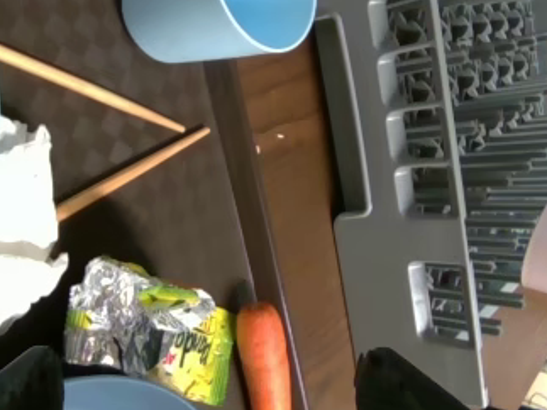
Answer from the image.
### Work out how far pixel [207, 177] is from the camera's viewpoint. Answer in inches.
13.4 in

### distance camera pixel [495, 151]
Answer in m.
0.647 m

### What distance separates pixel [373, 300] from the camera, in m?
0.442 m

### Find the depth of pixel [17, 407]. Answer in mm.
71 mm

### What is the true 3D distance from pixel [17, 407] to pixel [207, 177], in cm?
27.3 cm

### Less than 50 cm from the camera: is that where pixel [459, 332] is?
yes

